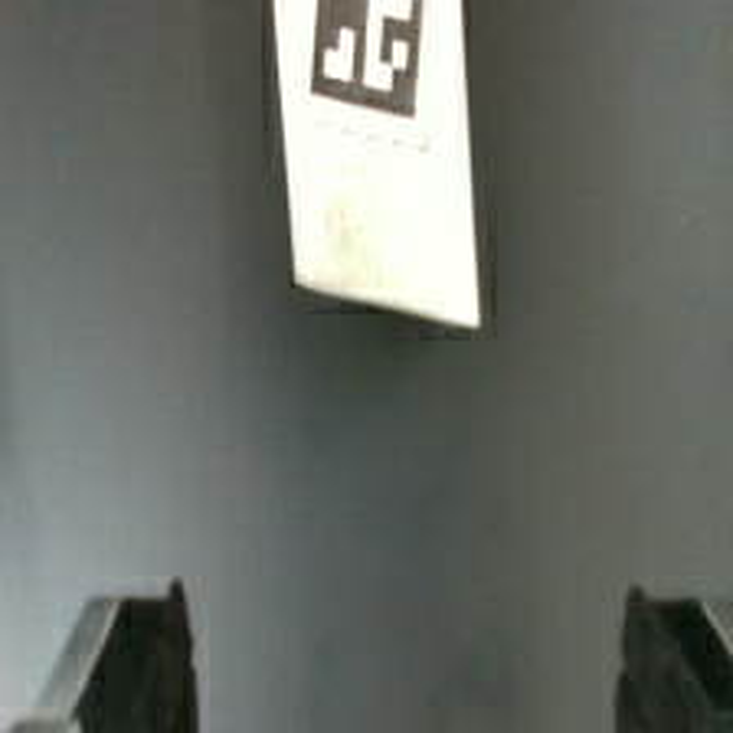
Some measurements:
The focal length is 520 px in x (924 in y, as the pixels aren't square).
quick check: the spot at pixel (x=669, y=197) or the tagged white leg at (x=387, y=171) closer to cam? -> the tagged white leg at (x=387, y=171)
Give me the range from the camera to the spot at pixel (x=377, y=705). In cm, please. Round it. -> 13 cm
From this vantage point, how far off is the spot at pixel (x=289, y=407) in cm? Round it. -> 13 cm
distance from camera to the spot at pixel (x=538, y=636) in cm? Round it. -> 13 cm
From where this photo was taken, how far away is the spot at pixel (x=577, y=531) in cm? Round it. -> 13 cm
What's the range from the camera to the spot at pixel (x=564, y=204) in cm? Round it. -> 13 cm
